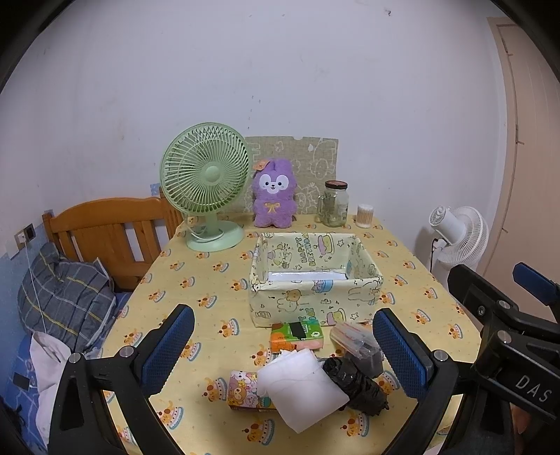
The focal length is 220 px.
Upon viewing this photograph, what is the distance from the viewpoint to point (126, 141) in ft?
1.90

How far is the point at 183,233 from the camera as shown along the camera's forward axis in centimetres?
63.6

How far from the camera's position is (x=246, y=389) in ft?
0.71

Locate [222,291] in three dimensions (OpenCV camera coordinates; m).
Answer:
(-0.121, 0.094, 0.412)

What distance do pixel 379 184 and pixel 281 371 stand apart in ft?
2.45

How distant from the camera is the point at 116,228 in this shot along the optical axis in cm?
70.9

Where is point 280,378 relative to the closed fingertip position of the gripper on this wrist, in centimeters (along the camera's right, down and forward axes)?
(-0.3, 11.1, 7.3)

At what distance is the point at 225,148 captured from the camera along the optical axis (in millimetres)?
431

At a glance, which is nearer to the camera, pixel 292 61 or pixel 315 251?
pixel 315 251

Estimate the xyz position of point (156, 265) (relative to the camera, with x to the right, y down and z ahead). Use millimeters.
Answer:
(-321, 53, 480)

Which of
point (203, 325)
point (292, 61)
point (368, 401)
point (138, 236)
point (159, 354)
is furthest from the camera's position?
point (138, 236)

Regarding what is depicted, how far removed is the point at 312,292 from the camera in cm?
29.1

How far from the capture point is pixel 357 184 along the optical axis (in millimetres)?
738

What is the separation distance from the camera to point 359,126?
2.089ft

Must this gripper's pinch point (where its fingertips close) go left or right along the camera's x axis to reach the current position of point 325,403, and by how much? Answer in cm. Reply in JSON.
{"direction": "right", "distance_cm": 4.7}

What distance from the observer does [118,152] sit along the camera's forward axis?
59.2 cm

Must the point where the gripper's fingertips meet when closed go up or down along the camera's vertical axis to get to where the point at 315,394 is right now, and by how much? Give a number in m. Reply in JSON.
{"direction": "down", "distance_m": 0.128}

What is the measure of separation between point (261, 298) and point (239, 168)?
0.32 meters

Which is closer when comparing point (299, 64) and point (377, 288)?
point (377, 288)

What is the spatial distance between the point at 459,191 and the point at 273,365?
43.31 inches

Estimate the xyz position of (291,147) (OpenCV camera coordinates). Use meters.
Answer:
(0.029, -0.321, 0.667)

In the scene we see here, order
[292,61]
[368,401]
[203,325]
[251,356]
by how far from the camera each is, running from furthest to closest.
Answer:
[292,61], [203,325], [251,356], [368,401]

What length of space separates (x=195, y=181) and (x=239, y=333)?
0.31 meters

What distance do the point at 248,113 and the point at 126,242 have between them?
71.9 centimetres

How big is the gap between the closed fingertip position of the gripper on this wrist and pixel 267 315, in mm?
193

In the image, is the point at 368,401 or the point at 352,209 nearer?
the point at 368,401

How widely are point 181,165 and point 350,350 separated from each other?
0.45 meters
